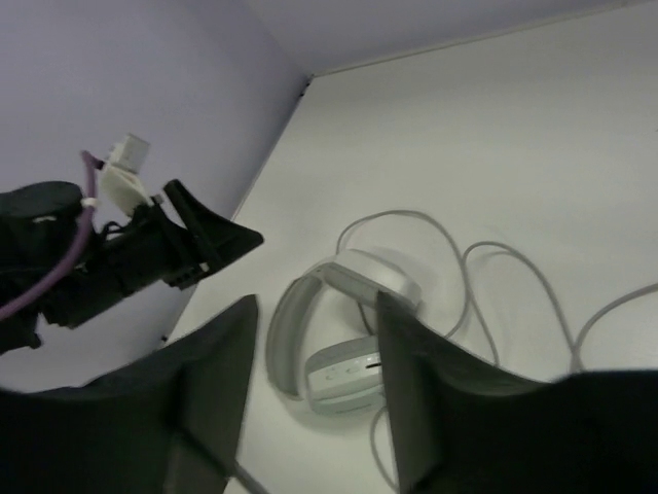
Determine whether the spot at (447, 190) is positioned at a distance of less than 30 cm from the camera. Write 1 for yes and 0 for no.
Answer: 0
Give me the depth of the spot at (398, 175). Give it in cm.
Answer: 58.7
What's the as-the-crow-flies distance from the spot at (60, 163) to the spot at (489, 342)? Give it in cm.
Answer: 68.7
